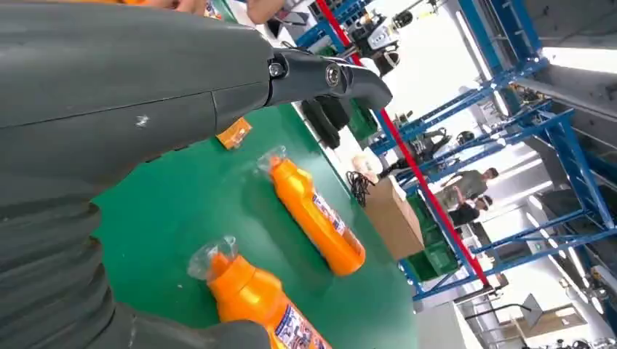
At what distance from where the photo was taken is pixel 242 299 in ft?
1.058

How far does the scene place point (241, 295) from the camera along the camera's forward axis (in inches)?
12.75

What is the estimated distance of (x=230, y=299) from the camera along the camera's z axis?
0.322m

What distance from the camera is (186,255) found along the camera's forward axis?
36.7cm

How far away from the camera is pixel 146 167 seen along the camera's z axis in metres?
0.382

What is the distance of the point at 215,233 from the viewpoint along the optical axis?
426mm

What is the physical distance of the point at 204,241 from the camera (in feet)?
1.323
